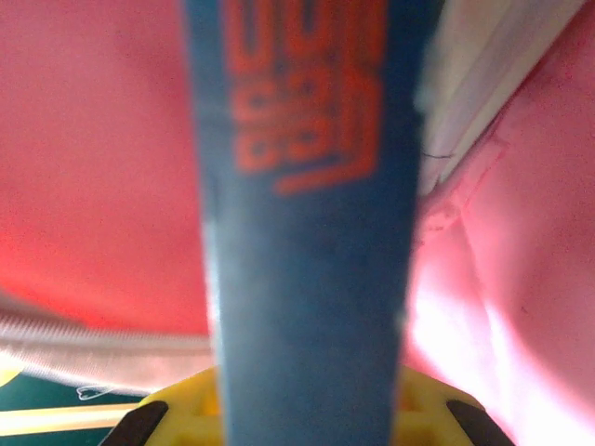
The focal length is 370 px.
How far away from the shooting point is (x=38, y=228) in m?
0.140

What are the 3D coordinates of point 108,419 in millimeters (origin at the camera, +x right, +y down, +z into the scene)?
(-345, 351, 663)

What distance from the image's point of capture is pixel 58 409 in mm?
639

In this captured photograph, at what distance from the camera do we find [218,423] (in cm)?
5.8

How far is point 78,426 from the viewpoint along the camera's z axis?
644 mm

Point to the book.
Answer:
(307, 232)

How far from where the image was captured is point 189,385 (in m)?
0.068

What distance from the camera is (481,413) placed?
5.7 centimetres

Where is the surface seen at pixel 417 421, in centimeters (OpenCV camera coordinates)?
(1.9, 3.0, 5.6)

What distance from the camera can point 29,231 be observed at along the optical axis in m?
0.138

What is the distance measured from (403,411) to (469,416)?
1.0 cm

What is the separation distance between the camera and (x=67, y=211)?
14.4 centimetres
